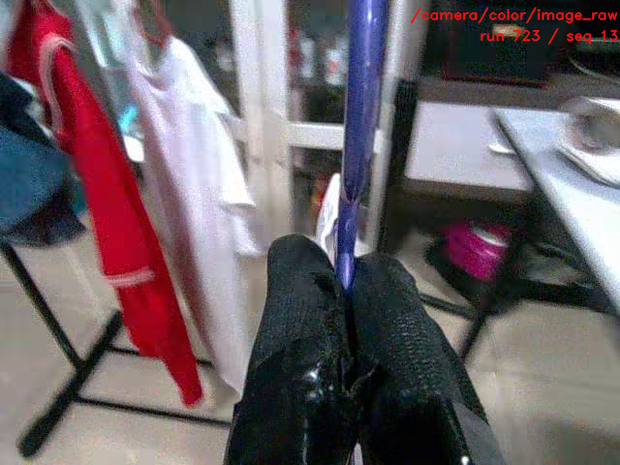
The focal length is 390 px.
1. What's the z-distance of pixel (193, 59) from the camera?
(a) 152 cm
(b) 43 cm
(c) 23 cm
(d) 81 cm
(b) 43 cm
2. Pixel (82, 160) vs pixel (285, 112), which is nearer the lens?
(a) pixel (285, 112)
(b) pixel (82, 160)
(b) pixel (82, 160)
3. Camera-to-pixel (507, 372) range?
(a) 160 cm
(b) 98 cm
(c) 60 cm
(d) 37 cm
(b) 98 cm
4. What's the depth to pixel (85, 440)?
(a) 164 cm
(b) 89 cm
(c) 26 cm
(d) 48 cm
(b) 89 cm
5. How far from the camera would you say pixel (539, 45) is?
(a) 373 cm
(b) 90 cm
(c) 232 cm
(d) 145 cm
(b) 90 cm
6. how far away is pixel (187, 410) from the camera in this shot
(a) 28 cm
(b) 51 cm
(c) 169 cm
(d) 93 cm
(d) 93 cm
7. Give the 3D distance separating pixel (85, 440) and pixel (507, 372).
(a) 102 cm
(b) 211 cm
(a) 102 cm
